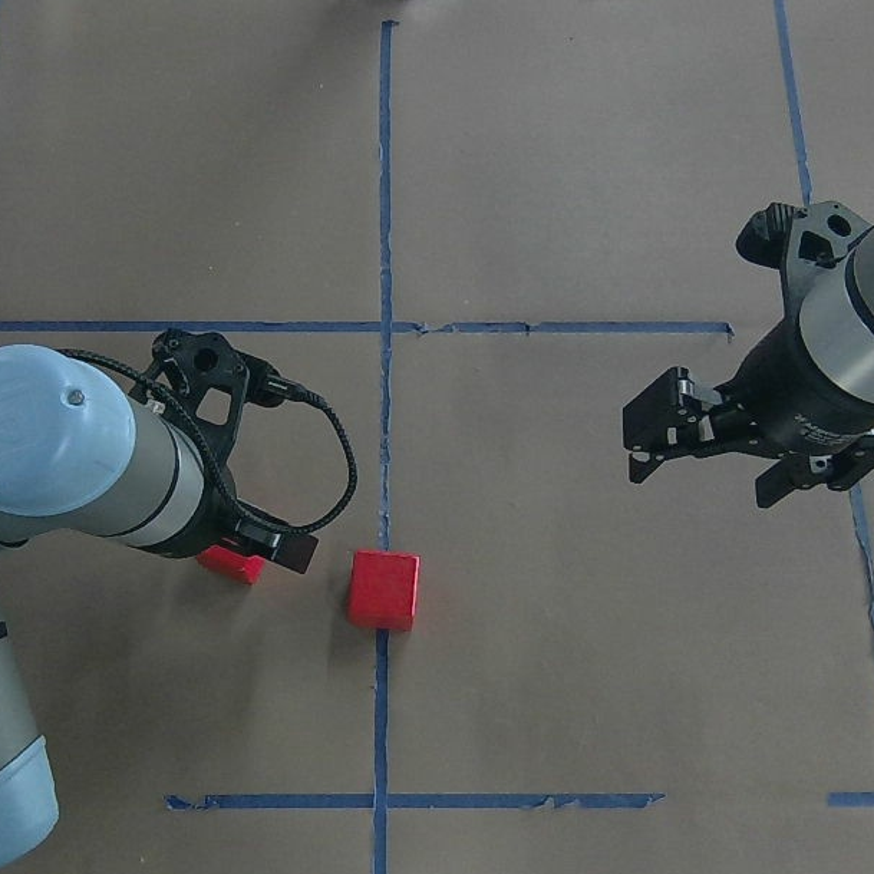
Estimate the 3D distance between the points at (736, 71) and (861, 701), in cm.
61.1
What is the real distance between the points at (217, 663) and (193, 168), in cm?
46.9
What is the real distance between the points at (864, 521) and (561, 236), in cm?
36.3
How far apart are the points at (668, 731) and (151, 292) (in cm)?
57.8
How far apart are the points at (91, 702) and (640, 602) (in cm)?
44.3
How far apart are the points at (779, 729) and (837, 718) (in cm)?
4.8
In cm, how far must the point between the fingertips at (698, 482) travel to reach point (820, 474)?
7.6
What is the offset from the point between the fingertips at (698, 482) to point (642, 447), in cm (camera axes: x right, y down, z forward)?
-5.2, -2.4, -6.1
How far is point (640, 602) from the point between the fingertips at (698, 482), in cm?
17.8
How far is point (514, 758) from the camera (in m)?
0.766
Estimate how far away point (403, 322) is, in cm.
89.7
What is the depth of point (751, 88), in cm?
99.1
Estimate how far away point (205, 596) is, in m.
0.812
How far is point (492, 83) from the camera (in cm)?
99.1
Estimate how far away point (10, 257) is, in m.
0.922
